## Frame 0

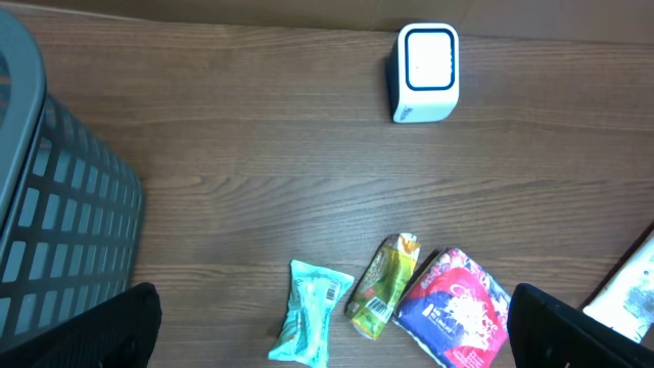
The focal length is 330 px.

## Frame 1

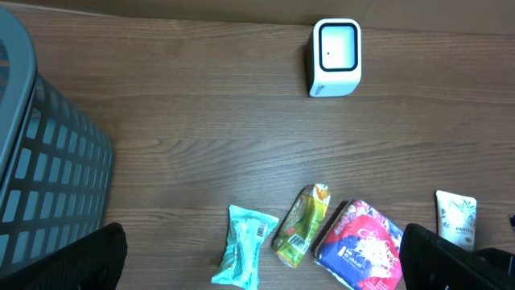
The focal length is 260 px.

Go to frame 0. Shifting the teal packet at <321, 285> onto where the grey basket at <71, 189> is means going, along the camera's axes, 204 millimetres to the left, 127 millimetres up and 158 millimetres back.
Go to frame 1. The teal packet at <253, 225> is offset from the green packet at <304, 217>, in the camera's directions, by 84 millimetres to the left, 14 millimetres down and 8 millimetres forward.
